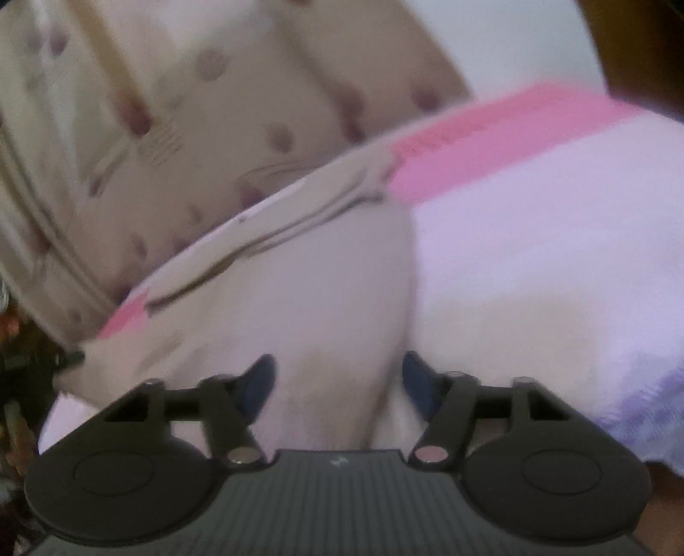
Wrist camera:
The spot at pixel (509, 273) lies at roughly 7 inches from the camera.
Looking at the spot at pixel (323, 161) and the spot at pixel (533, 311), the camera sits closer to the spot at pixel (533, 311).
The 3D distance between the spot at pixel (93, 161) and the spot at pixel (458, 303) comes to 37 inches.
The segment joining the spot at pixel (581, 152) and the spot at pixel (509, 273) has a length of 7 inches.
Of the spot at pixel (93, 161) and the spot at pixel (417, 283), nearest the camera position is the spot at pixel (417, 283).
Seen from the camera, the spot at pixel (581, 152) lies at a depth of 8 inches.
